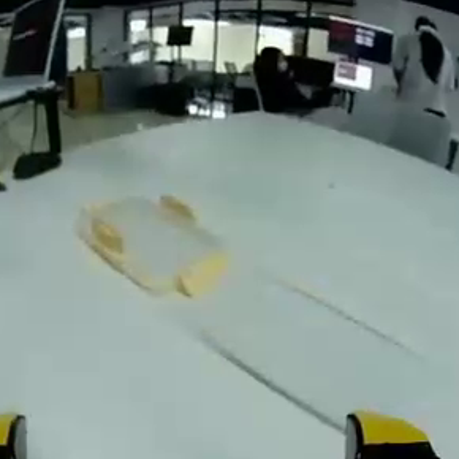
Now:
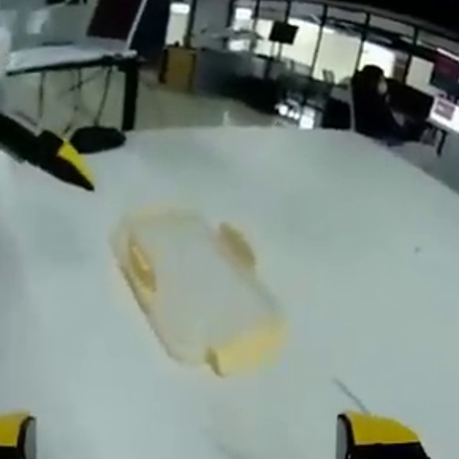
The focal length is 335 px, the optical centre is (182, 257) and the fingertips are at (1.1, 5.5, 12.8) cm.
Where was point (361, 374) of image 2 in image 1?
[307, 277]
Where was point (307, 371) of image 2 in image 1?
[260, 281]
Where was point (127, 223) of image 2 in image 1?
[87, 214]
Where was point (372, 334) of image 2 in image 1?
[308, 250]
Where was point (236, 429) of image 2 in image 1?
[213, 328]
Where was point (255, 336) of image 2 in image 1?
[208, 264]
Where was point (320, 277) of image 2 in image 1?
[252, 219]
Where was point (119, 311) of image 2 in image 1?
[93, 274]
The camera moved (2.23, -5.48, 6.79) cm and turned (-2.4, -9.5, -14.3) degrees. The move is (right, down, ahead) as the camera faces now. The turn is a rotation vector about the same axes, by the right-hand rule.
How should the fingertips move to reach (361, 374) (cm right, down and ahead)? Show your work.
Match in image 1: (307, 277)
Lens distortion: too large to triangulate
Depth ≈ 23.7 cm
Right of the camera ≈ 14.9 cm
Down from the camera ≈ 9.7 cm
Offset = (right, down, depth) - fingertips = (14.9, 9.7, 23.7) - (1.1, 5.5, 12.8) = (13.8, 4.2, 10.9) cm
Between the fingers? no
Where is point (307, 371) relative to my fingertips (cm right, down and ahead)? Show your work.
Match in image 1: (260, 281)
Lens distortion: too large to triangulate
Depth ≈ 23.7 cm
Right of the camera ≈ 9.8 cm
Down from the camera ≈ 8.8 cm
Offset = (right, down, depth) - fingertips = (9.8, 8.8, 23.7) - (1.1, 5.5, 12.8) = (8.7, 3.3, 10.9) cm
Between the fingers? no
